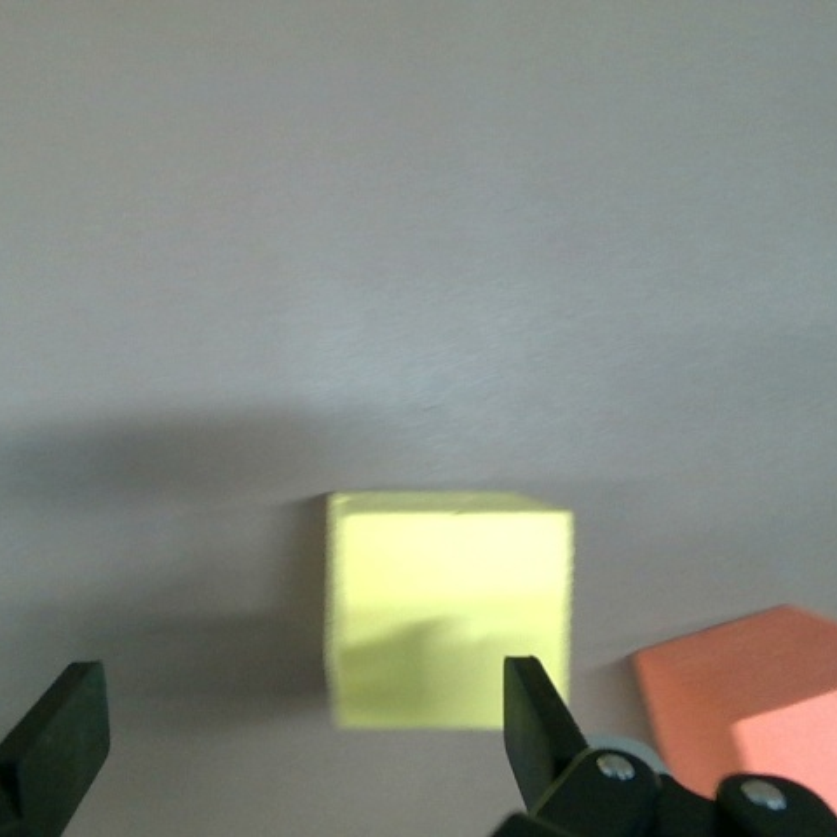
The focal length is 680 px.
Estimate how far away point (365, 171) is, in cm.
23.6
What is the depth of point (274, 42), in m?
0.23
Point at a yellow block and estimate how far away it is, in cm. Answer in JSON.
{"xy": [449, 585], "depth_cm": 18.1}
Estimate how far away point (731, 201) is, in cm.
24.4
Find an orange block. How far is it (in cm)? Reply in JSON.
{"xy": [790, 693], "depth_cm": 19.3}
